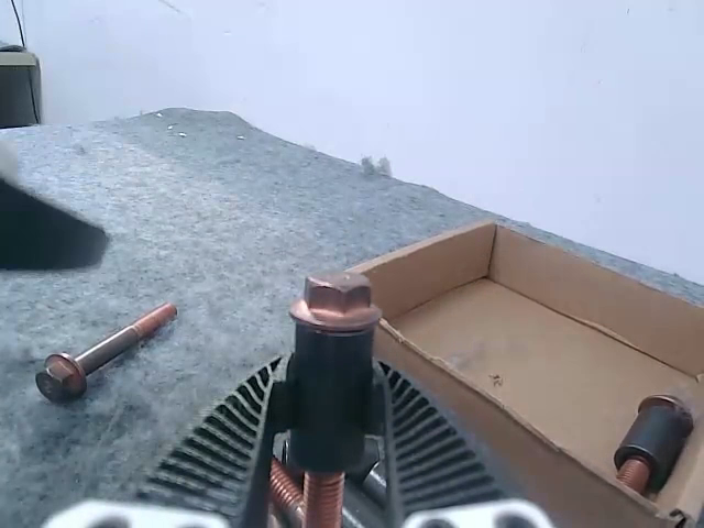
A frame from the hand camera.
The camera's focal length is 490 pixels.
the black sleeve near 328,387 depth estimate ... 4.3 in.
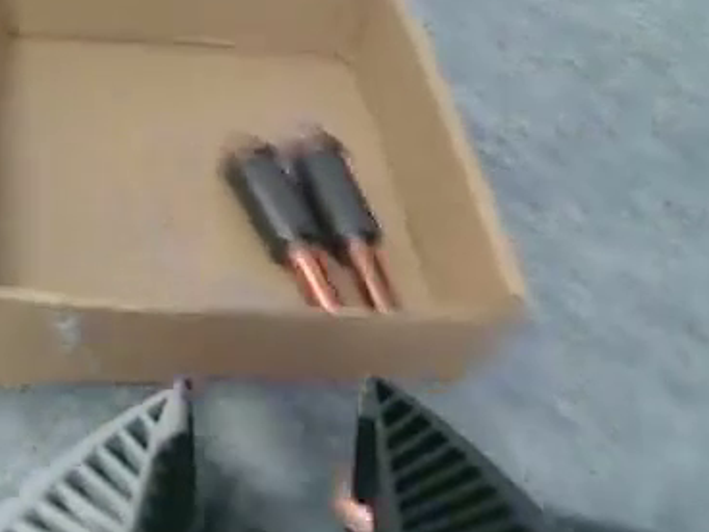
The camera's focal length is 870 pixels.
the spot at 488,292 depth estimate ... 9.8 in.
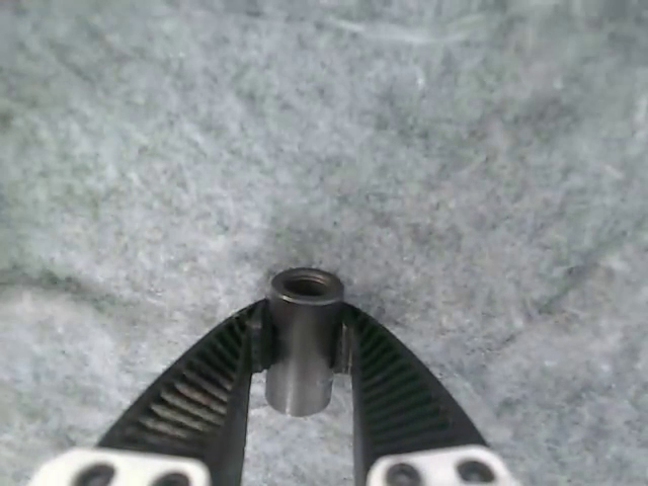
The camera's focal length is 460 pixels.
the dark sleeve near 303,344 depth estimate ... 4.3 in.
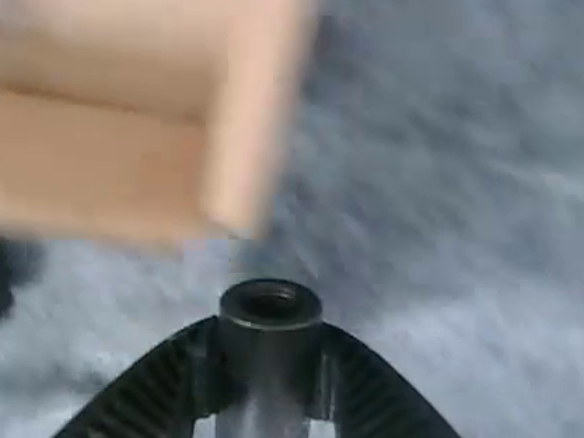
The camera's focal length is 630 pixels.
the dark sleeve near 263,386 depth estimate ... 4.3 in.
